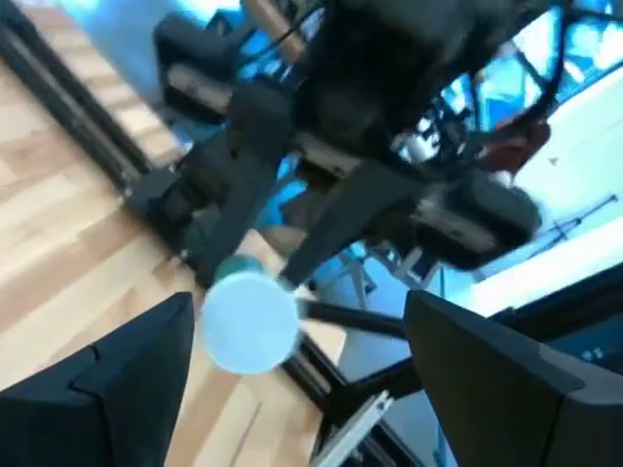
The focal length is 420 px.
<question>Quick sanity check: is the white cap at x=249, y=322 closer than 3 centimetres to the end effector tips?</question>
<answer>Yes</answer>
